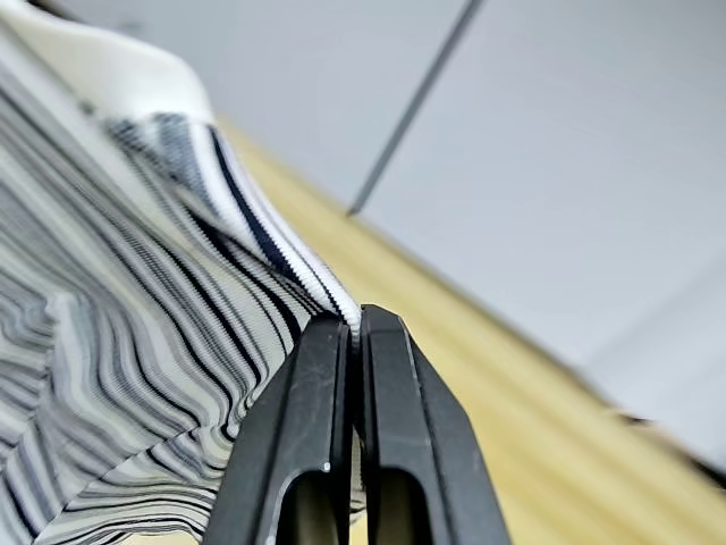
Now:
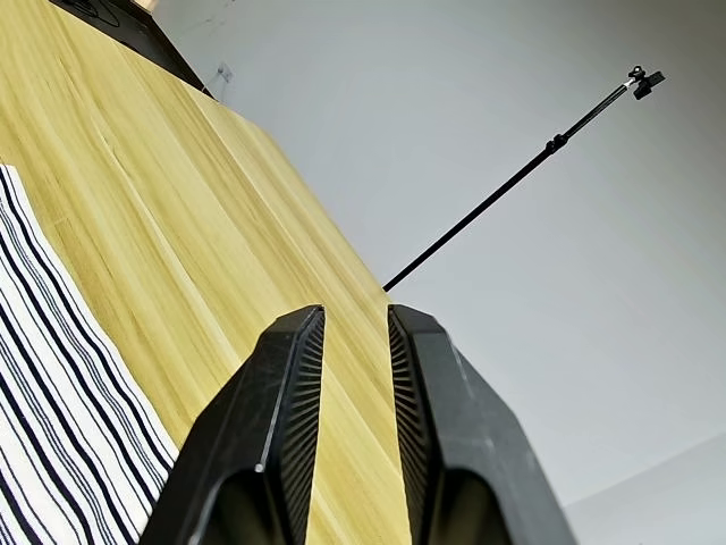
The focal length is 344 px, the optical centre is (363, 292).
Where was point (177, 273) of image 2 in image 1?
hidden
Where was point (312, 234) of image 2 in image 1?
hidden
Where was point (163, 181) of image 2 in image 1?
hidden
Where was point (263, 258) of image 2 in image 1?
hidden
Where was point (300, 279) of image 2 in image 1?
hidden
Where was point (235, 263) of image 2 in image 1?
hidden
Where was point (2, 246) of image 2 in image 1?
out of view
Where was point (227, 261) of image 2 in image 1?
hidden
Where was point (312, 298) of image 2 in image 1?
hidden
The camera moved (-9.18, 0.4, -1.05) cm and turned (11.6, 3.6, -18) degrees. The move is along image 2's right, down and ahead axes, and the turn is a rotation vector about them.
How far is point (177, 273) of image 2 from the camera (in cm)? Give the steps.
In image 1: hidden, so can't triangulate
Depth ~ 32.6 cm
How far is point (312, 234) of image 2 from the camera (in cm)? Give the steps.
In image 1: hidden, so can't triangulate
Depth ~ 66.0 cm
